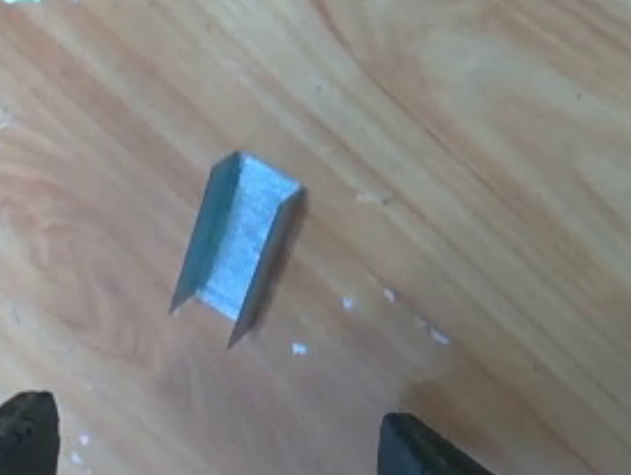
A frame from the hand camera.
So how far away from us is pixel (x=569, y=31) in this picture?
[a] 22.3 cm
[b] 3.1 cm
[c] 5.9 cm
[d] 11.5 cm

[d]

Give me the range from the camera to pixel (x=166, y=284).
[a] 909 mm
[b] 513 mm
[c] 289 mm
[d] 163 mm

[d]

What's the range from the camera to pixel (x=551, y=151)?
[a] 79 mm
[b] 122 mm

[b]

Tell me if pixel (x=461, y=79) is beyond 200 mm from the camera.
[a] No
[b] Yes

[a]

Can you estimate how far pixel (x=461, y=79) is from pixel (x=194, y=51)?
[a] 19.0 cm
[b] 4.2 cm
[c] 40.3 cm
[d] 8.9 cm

[b]

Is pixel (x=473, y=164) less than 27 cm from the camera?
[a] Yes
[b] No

[a]

